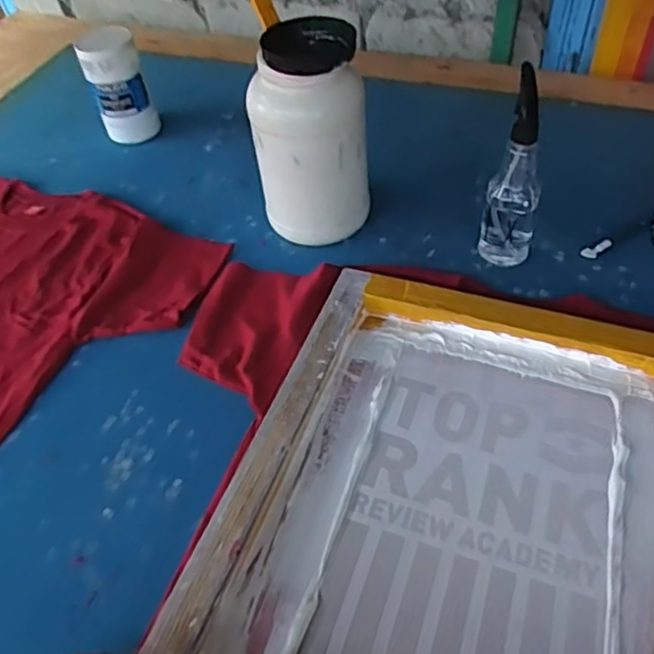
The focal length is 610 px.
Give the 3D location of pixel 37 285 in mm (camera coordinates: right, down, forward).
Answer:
(-410, -59, 886)

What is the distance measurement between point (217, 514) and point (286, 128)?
0.464m

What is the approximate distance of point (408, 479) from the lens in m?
0.634

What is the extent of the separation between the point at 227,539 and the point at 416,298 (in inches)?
14.52

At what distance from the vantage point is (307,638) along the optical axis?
546 millimetres

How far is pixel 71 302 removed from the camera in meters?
0.848

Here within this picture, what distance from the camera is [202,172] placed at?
1.041m

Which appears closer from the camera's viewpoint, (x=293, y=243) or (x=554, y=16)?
(x=293, y=243)

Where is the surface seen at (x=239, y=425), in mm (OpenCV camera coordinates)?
(-98, 110, 694)

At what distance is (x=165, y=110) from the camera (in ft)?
3.909

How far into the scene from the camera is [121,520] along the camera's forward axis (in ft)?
2.102

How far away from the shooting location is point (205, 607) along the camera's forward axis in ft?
1.770

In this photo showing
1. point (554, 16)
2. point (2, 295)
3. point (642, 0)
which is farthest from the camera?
point (554, 16)

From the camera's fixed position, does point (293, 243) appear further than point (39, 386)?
Yes

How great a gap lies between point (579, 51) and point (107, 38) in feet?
3.113

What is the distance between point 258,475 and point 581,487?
1.068 feet

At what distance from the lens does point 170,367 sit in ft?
2.493

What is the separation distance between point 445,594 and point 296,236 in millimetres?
520

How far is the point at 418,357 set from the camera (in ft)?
2.434

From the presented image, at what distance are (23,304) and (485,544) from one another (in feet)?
2.218

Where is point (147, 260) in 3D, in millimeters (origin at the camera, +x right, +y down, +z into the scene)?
(-253, -94, 874)

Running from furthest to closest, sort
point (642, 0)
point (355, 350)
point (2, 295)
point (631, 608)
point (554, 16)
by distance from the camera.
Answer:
point (554, 16) > point (642, 0) > point (2, 295) > point (355, 350) > point (631, 608)
